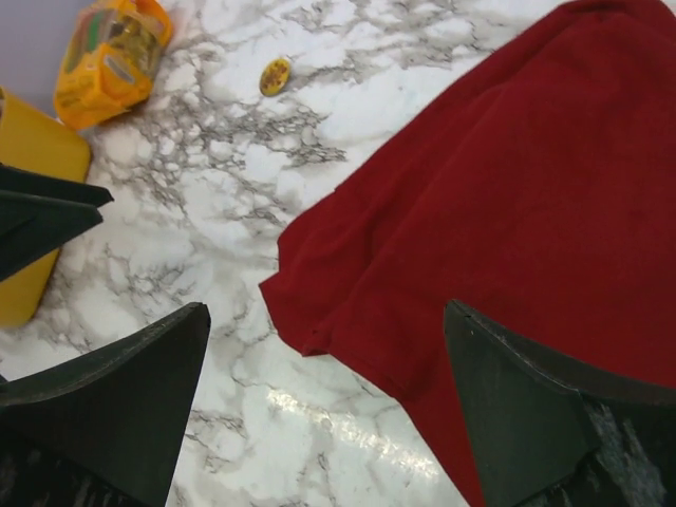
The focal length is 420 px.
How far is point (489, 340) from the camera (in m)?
0.103
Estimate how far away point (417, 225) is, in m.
0.280
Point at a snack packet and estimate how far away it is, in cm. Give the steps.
Position in the image: (120, 39)
Edge pixels: (68, 48), (153, 78)
Apparent size = √((153 - 68)² + (78 - 48)²) = 90 px
Actual size ≈ 11.3 cm
Distance from the camera = focal length · actual size / apparent size = 420 · 11.3 / 90 = 52.7 cm
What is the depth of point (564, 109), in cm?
26.4
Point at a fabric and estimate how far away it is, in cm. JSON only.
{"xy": [520, 203], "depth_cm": 26.4}
